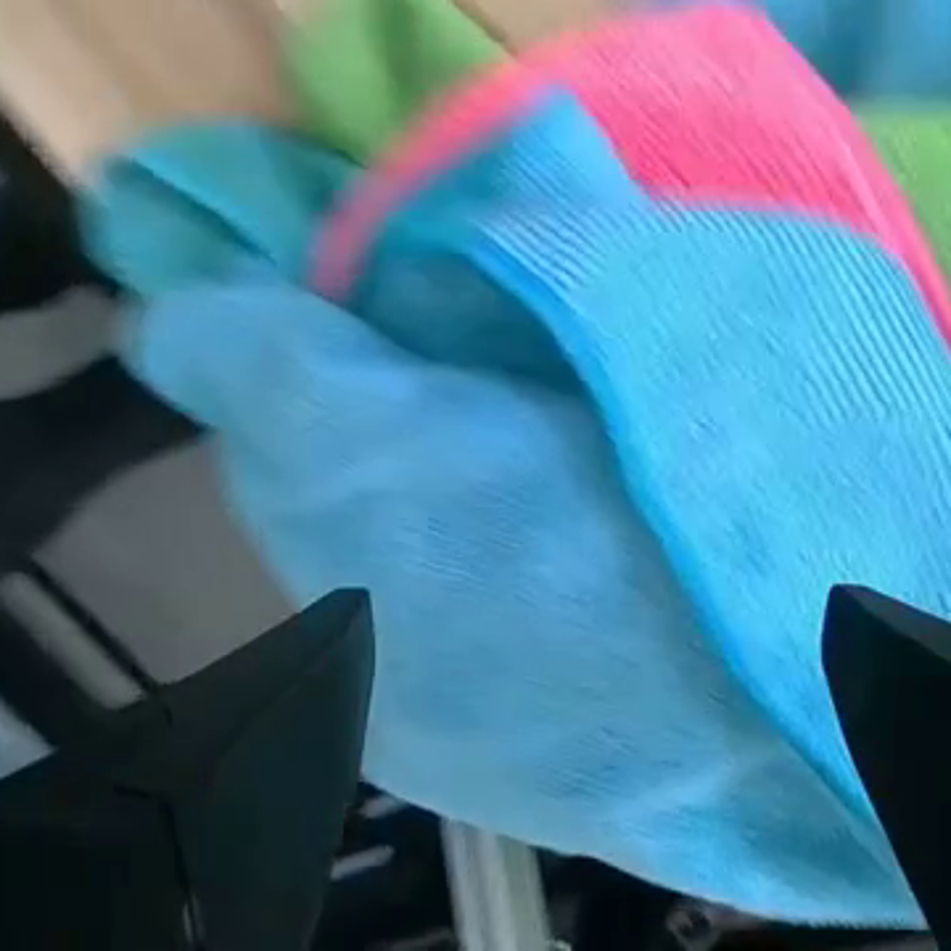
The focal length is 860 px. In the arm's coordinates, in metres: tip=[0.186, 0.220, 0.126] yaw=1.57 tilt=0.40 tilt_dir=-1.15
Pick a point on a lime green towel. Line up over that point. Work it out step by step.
Lime green towel: at (381, 54)
Going straight down, the gripper lands at: (671, 494)
Offset right in the picture ≈ -0.094 m
Offset up in the picture ≈ 0.056 m
Picture right, in the arm's axes = (cos(yaw), sin(yaw)) = (cos(1.57), sin(1.57)) = (0.001, 1.000)
Picture up, in the arm's axes = (-sin(yaw), cos(yaw)) = (-1.000, 0.001)
Move = offset right × picture right + offset up × picture up = -0.094 × (0.001, 1.000) + 0.056 × (-1.000, 0.001) = (-0.056, -0.094) m
Goal = tip + move = (0.186, 0.220) + (-0.056, -0.094) = (0.130, 0.126) m
Distance to move = √((-0.056)² + (-0.094)²) = 0.109 m
Lined up already (within 0.02 m)? 0.109 ≥ 0.02, so no
